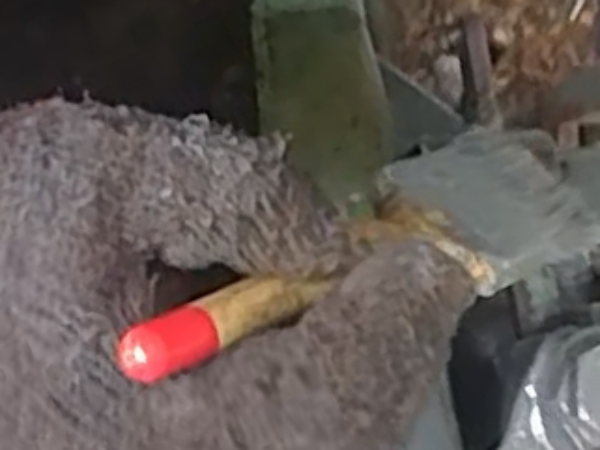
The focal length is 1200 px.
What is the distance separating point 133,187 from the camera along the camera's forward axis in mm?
239

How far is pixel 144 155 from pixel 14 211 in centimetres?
2.8

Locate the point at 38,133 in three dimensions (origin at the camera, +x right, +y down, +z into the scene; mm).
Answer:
(-53, -19, 242)

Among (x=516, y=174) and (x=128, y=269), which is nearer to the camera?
(x=128, y=269)

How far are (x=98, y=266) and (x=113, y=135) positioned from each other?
2.6 centimetres

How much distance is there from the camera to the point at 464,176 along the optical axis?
0.355 m

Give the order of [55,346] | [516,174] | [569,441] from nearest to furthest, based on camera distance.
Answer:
[55,346]
[516,174]
[569,441]

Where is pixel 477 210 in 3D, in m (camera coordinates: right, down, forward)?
(0.052, -0.004, 0.350)

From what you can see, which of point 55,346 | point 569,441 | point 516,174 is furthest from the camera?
point 569,441

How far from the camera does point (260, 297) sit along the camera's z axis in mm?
244

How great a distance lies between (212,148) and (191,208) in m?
0.013

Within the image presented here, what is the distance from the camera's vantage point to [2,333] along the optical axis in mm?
235

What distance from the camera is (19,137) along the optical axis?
0.243 metres

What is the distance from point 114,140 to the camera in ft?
0.789

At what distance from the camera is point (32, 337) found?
23.4cm

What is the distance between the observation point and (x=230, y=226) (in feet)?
0.789

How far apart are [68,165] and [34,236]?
1.6 centimetres

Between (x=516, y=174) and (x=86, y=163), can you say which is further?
(x=516, y=174)

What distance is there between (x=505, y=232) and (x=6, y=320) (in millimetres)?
162

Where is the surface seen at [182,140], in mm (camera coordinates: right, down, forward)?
(-24, -17, 242)

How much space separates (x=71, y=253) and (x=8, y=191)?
19 millimetres

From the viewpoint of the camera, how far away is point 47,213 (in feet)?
0.777
